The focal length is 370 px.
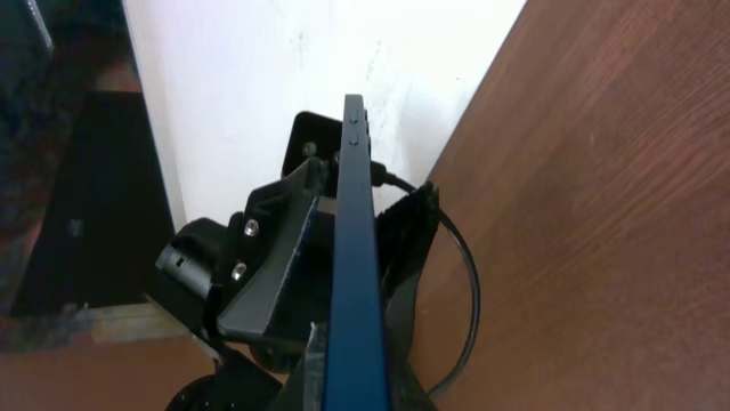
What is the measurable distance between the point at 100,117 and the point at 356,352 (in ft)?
4.942

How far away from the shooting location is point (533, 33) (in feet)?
1.250

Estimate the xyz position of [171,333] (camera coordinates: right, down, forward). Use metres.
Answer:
(-0.450, 0.307, 0.869)

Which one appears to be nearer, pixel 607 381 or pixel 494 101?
pixel 607 381

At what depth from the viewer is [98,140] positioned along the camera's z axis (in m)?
1.181

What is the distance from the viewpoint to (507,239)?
42.1 centimetres

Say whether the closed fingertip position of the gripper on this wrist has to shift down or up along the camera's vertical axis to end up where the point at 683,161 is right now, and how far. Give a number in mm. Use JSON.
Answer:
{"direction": "up", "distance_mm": 64}

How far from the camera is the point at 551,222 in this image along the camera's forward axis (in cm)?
36.1

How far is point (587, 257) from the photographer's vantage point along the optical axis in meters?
0.322

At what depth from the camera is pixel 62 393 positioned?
0.762 metres

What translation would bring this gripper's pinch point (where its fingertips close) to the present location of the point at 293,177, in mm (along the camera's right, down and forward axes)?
(-26, -45, 49)

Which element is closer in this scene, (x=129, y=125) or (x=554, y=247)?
(x=554, y=247)

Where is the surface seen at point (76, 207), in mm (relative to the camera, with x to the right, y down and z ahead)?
(-799, 9, 1029)

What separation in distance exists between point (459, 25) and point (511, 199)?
197 mm

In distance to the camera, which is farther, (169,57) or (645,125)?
(169,57)

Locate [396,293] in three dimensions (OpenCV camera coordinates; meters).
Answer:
(0.014, 0.037, 0.153)

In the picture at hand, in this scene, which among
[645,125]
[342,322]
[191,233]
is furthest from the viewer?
[645,125]

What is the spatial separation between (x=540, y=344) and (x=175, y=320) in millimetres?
338

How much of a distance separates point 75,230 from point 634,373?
1.212 meters

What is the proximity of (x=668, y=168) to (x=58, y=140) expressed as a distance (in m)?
2.741

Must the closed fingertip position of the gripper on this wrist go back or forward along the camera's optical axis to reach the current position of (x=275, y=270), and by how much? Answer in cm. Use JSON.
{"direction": "forward", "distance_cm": 4.6}

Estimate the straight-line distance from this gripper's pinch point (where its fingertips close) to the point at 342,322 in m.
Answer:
0.027

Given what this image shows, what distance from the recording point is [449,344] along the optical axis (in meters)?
0.533

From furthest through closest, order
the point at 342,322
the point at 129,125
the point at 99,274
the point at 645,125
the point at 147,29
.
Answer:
1. the point at 129,125
2. the point at 99,274
3. the point at 147,29
4. the point at 645,125
5. the point at 342,322

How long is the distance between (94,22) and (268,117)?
264.0cm

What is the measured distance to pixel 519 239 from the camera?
1.317 ft

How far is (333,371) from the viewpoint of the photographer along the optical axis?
0.065 m
